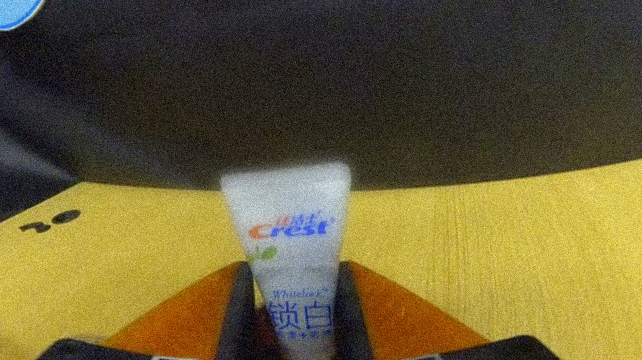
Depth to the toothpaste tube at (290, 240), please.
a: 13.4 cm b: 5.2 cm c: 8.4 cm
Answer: a
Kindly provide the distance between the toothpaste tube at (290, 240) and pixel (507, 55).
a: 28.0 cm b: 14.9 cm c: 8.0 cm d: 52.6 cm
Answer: a
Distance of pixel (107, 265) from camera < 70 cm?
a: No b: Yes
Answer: b
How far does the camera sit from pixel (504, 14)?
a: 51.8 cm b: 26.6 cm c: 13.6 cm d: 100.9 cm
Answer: b
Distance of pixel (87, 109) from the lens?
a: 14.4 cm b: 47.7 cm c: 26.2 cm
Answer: b
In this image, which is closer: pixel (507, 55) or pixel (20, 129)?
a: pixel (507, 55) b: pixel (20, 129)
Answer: a
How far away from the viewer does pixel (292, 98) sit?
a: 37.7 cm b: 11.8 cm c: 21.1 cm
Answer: a
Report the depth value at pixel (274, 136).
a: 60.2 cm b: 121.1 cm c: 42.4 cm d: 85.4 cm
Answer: c
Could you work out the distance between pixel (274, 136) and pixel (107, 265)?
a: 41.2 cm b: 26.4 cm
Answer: b
